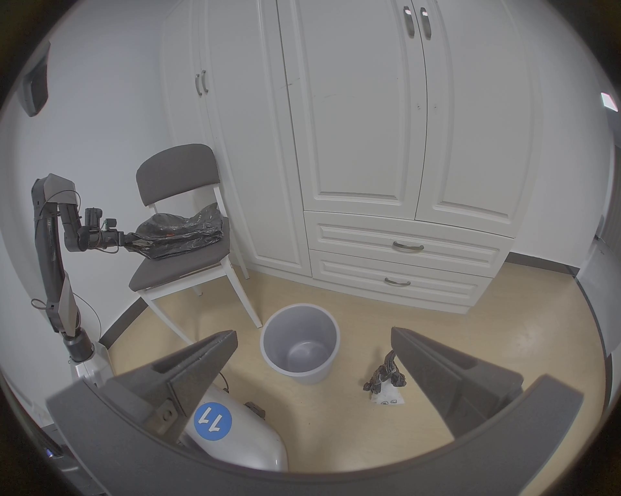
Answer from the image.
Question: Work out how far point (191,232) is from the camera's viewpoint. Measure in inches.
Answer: 18.9 inches

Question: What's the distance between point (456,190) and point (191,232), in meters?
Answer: 0.837 meters

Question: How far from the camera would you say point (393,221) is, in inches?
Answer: 20.4 inches

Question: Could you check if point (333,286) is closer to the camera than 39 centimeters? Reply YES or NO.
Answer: NO

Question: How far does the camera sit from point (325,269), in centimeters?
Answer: 77.7 centimeters

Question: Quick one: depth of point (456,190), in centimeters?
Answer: 38.0 centimeters

